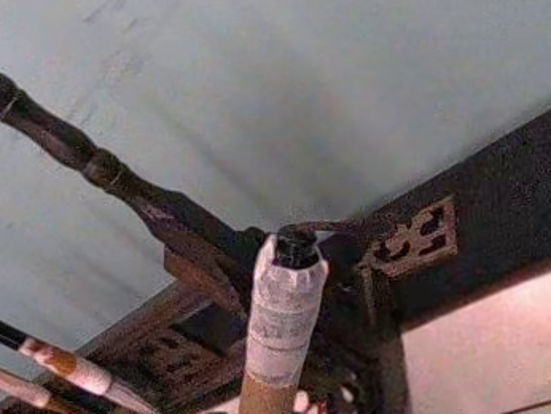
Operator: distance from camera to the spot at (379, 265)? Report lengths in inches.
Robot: 13.0 in
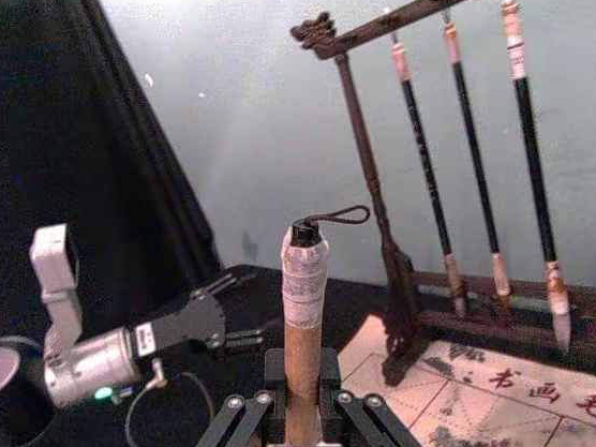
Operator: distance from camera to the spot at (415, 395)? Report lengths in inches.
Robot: 16.7 in
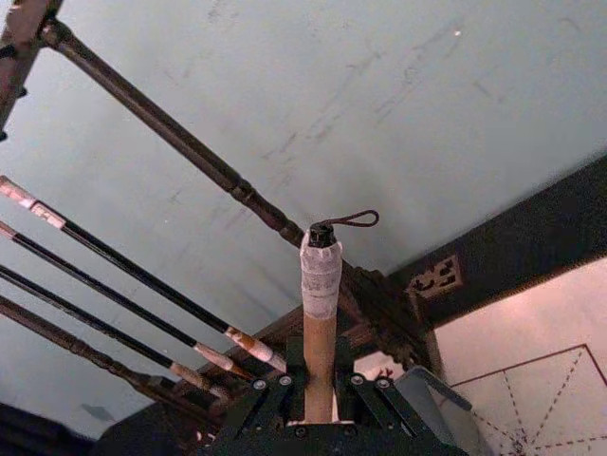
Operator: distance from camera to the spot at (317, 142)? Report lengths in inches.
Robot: 12.8 in
